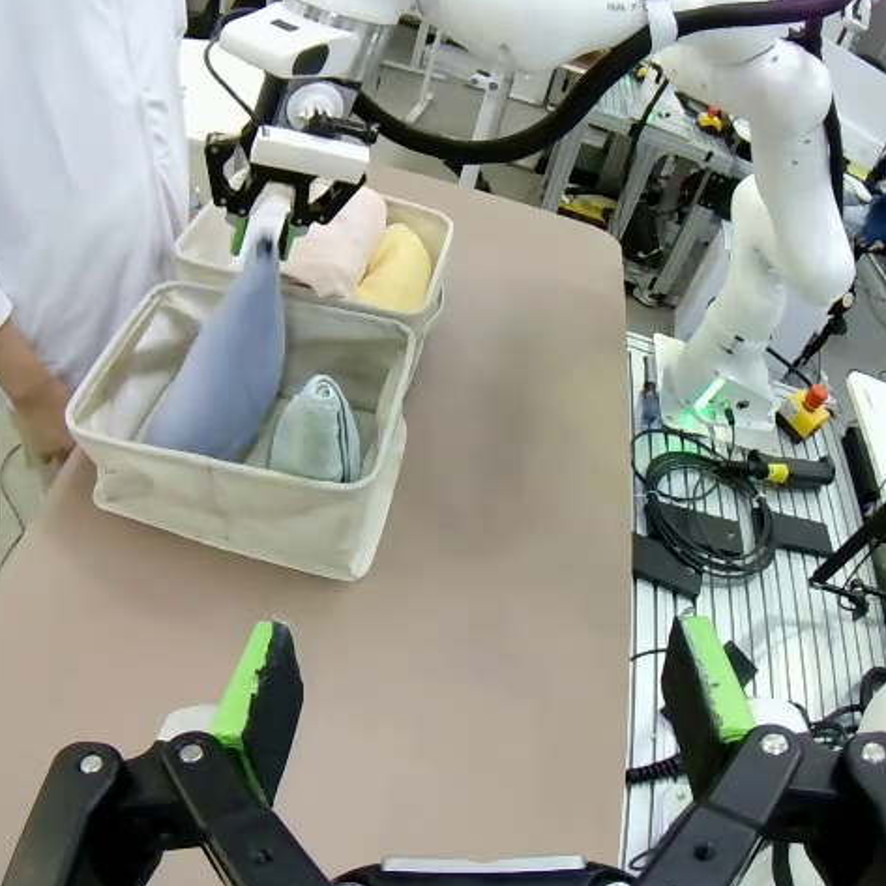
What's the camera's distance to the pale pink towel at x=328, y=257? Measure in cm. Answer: 66 centimetres
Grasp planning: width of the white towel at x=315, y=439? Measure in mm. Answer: 62 millimetres
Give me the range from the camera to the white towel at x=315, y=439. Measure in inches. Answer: 20 inches
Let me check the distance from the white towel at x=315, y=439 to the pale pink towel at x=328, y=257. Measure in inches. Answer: 10 inches
